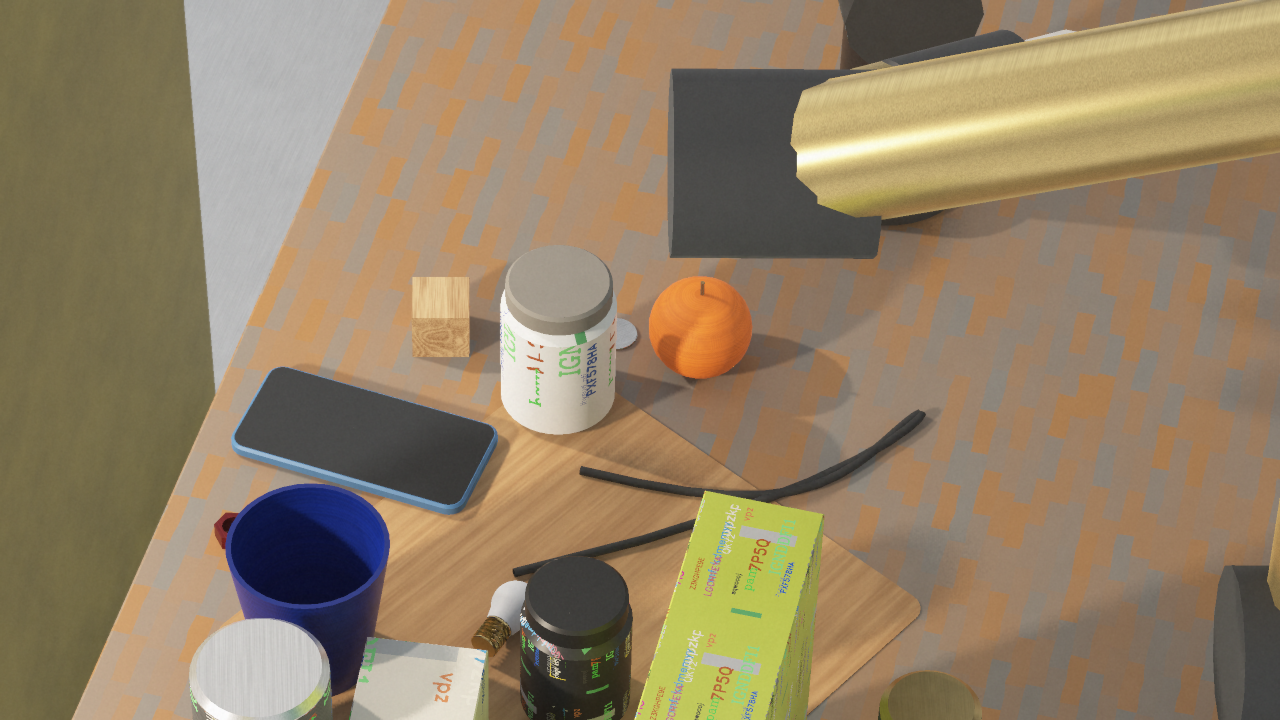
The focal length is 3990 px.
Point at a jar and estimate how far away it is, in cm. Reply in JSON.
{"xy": [575, 642], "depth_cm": 214.1}
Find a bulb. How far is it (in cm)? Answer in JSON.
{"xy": [501, 618], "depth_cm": 223.4}
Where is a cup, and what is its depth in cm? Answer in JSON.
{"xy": [313, 567], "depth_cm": 223.6}
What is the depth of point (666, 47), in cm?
259.2
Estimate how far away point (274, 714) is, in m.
2.074
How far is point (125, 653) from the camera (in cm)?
224.0
